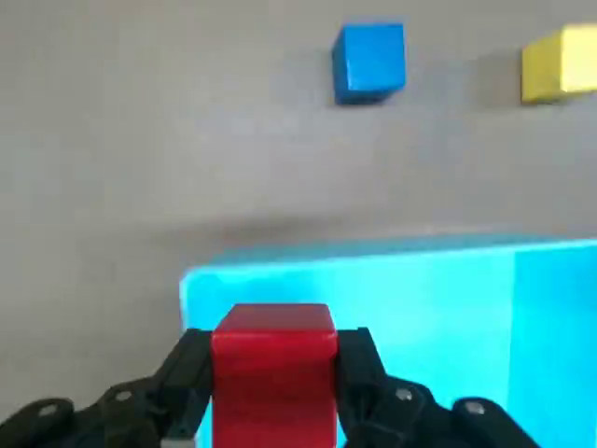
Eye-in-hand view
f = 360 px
measured depth of the box near (x=448, y=308) (m) = 0.37
range the spot at pixel (x=1, y=241) to the spot at pixel (x=360, y=39) (m) = 0.35
shallower of the spot at pixel (x=343, y=48) and the red block near (x=274, y=369) = red block near (x=274, y=369)
the spot at pixel (x=124, y=41) depth from viewpoint (m) = 0.31
the spot at pixel (x=360, y=39) camera depth (m) = 0.28
the spot at pixel (x=43, y=65) range from camera (m) = 0.30
the spot at pixel (x=398, y=175) range from camera (m) = 0.35
the spot at pixel (x=486, y=21) depth estimate (m) = 0.33
